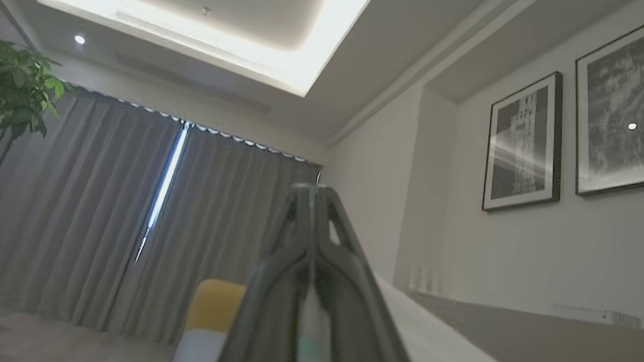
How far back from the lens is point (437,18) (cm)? 212.8 centimeters
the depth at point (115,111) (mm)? 3475 millimeters
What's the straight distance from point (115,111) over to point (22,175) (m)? 0.966 meters
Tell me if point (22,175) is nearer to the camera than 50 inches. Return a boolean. false
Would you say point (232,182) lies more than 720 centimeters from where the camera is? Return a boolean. false
